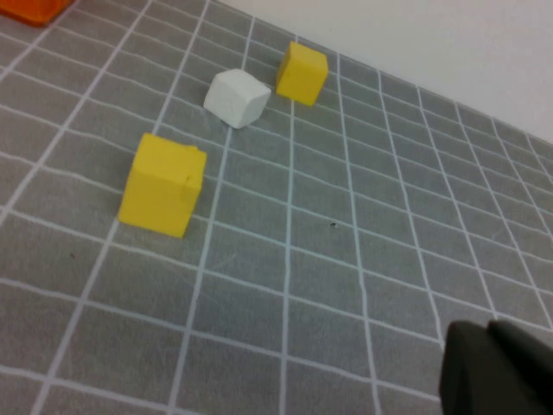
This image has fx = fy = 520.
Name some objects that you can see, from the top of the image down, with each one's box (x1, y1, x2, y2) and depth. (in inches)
- yellow cube: [276, 42, 328, 105]; 16.8 in
- white cube: [204, 69, 270, 128]; 14.2 in
- yellow cube: [118, 133, 207, 237]; 10.0 in

